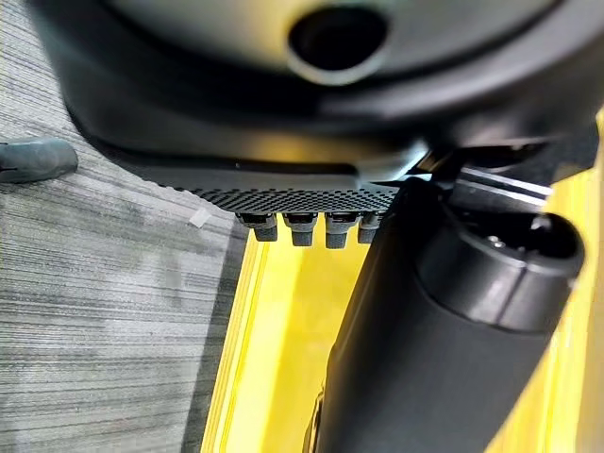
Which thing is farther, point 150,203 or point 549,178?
point 150,203

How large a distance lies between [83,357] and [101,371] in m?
0.042

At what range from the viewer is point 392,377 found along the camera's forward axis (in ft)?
0.239

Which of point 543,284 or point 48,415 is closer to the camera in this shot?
point 543,284

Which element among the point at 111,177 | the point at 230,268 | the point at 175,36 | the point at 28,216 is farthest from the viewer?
the point at 230,268

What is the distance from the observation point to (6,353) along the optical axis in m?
0.437

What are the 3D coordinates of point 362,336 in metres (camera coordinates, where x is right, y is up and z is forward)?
(0.013, -0.027, 0.080)

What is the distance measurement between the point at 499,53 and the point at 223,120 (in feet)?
0.156

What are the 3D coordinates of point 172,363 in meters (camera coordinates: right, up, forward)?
(-0.301, -0.262, 0.600)

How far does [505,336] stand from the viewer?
0.196 ft

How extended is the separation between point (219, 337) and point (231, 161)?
68.0 centimetres

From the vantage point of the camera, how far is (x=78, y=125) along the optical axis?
0.062 meters

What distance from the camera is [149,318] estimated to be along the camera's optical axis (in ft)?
1.858

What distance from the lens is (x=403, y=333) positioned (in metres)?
0.069

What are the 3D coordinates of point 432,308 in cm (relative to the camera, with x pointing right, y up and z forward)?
(2.6, -1.5, 6.3)

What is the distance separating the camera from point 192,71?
0.049 metres

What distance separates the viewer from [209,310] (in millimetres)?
647

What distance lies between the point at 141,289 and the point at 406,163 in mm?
617

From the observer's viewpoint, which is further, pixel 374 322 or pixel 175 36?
pixel 374 322

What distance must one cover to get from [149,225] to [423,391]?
0.602 meters

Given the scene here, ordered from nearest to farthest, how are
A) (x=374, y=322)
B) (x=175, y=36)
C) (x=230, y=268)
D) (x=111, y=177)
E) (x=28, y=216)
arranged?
(x=175, y=36) → (x=374, y=322) → (x=28, y=216) → (x=111, y=177) → (x=230, y=268)

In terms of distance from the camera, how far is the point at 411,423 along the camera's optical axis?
0.076 m

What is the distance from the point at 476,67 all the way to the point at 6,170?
62.0cm
